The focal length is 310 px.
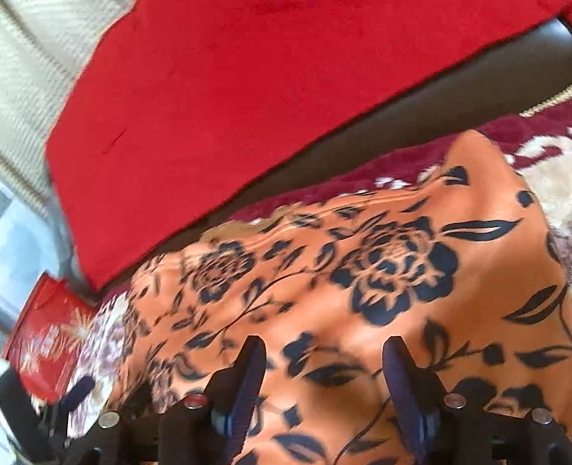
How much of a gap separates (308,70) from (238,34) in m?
0.140

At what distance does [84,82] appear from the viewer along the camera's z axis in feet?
1.990

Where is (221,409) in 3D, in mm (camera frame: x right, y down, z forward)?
(-20, 49, 74)

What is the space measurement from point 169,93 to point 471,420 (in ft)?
1.921

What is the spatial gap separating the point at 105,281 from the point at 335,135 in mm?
738

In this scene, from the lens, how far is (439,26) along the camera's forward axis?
0.272 meters

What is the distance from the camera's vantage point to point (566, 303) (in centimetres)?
10.3

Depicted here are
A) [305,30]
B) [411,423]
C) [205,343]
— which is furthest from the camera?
[305,30]

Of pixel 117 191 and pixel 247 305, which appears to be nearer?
pixel 247 305

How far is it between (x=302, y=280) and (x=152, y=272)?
24.3cm

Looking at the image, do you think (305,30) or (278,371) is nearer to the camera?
(278,371)

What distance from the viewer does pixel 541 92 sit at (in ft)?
0.794

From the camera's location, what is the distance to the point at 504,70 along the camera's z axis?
25.7 centimetres

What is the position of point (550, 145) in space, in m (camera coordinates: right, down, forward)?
(0.235, -0.086, 0.190)

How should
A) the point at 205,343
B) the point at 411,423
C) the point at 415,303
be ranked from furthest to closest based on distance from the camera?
the point at 205,343 > the point at 415,303 > the point at 411,423

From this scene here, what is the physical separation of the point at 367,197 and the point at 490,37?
269 millimetres

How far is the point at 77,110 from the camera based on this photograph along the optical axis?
64.0 cm

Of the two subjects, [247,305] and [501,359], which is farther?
[247,305]

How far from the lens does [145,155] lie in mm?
550

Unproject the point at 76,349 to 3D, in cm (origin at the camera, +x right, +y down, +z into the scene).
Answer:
(-56.7, 29.2, 62.3)

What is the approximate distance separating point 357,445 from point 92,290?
36.53 inches

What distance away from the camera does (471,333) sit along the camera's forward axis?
0.125 meters

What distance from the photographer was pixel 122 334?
1.510 ft
